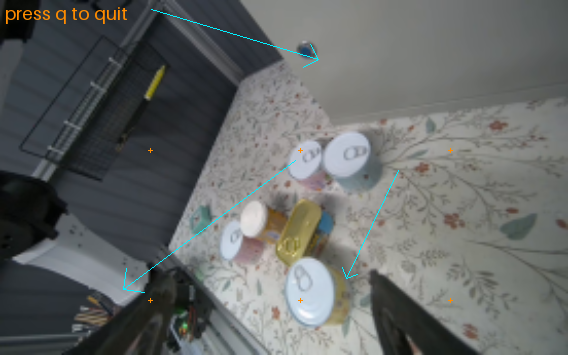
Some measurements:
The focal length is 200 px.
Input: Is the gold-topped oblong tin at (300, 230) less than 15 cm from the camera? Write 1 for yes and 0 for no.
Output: 0
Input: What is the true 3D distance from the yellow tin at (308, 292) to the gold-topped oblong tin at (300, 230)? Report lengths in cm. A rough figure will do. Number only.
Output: 8
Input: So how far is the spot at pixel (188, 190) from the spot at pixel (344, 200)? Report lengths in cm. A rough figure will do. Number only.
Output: 65
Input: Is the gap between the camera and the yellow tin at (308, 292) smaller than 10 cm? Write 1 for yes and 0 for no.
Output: 0
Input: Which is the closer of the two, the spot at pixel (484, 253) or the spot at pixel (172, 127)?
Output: spot at pixel (484, 253)
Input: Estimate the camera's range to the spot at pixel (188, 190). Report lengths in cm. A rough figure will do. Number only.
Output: 80
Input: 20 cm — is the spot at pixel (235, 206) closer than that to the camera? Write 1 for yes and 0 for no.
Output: 0
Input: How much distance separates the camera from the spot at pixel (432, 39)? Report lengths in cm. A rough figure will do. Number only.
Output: 22
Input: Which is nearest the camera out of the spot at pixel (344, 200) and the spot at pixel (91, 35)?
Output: spot at pixel (344, 200)
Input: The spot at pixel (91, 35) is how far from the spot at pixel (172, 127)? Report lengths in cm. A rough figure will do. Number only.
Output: 32
